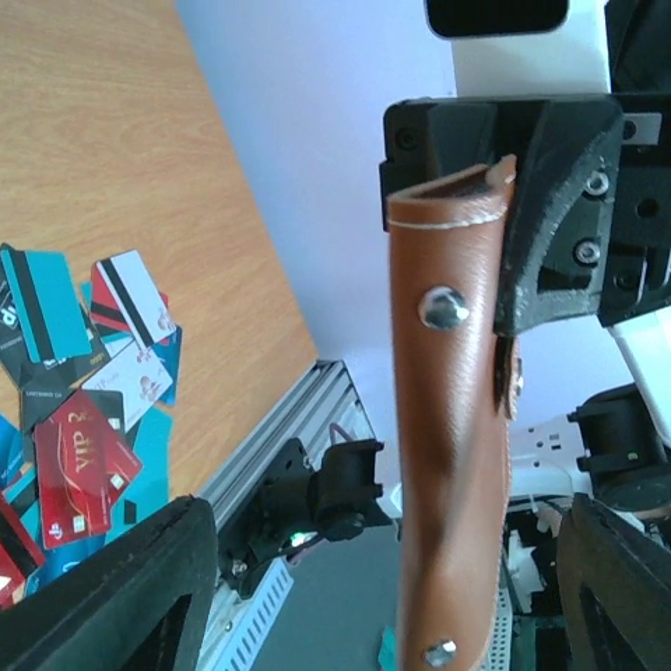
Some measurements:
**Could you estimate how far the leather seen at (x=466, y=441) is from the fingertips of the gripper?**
Looks like 2.1 centimetres.

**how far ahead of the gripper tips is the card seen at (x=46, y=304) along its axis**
30.7 centimetres in the pointing direction.

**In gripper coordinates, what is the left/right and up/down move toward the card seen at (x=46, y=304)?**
Shift 26.3 centimetres to the left and 9.0 centimetres down.

